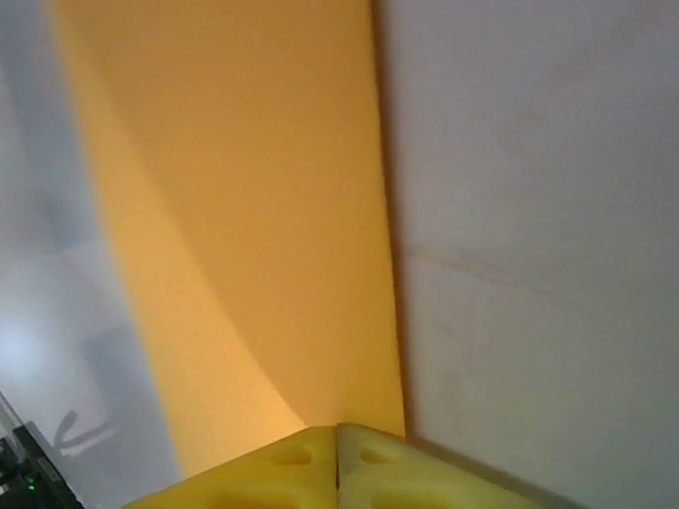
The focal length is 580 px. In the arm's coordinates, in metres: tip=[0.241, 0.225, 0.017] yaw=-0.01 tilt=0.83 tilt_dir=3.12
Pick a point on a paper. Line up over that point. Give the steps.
Paper: pixel (216, 162)
Where the gripper would land: (370, 433)
Offset right in the picture ≈ -0.031 m
Offset up in the picture ≈ 0.042 m
Picture right, in the arm's axes = (cos(yaw), sin(yaw)) = (cos(-0.01), sin(-0.01)) = (1.000, -0.010)
Picture up, in the arm's axes = (-sin(yaw), cos(yaw)) = (0.010, 1.000)
Move = offset right · picture right + offset up · picture up = -0.031 · (1.000, -0.010) + 0.042 · (0.010, 1.000) = (-0.031, 0.042) m
Target = tip + move = (0.241, 0.225) + (-0.031, 0.042) = (0.210, 0.267) m
Length of the move = √((-0.031)² + 0.042²) = 0.052 m
Lined up to begin with (within 0.02 m)? 0.052 ≥ 0.02, so no
